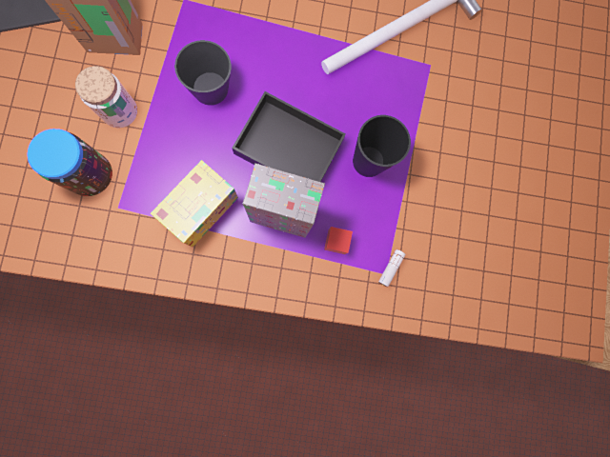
Query: What depth does the camera see the cup at (380,145) at? Spell it out.
Result: Seventy-five centimetres.
Query: What's the depth of the spot at (206,182) in this frame? Spell it out.
Result: Sixty-seven centimetres.
Query: From this vantage point, how far off is the box at (282,200)? Spell it out.
Result: Fifty-seven centimetres.
Query: Distance, the cup at (380,145) to the battery at (392,268)? Spell it out.
Result: Twenty-two centimetres.
